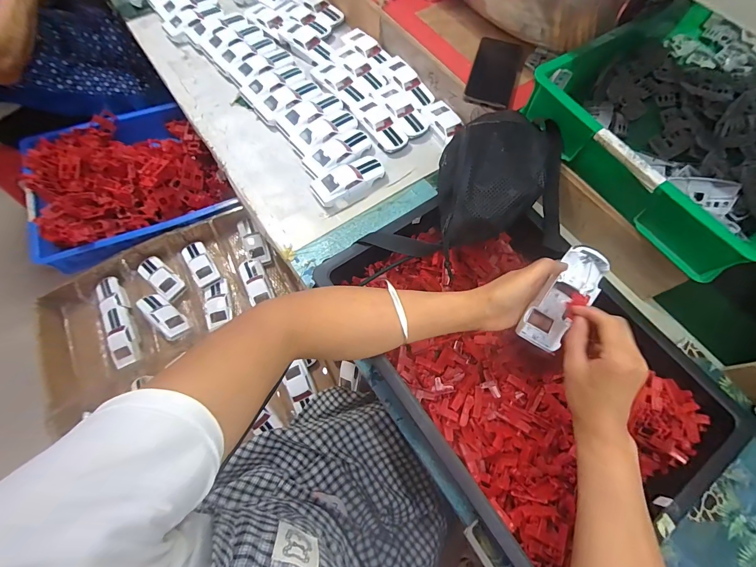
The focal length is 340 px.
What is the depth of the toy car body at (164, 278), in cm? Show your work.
Endpoints: (142, 261), (180, 295)
Real size ≈ 11.5 cm
Size in pixels = sqrt((180 - 142)^2 + (295 - 261)^2) = 51 px
Depth = focal length * real size / size in pixels = 340 * 11.5 / 51 = 76.7 cm
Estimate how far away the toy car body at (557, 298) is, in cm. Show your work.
Endpoints: (598, 251), (533, 345)
Real size ≈ 14.0 cm
Size in pixels = sqrt((598 - 533)^2 + (345 - 251)^2) = 114 px
Depth = focal length * real size / size in pixels = 340 * 14.0 / 114 = 41.8 cm
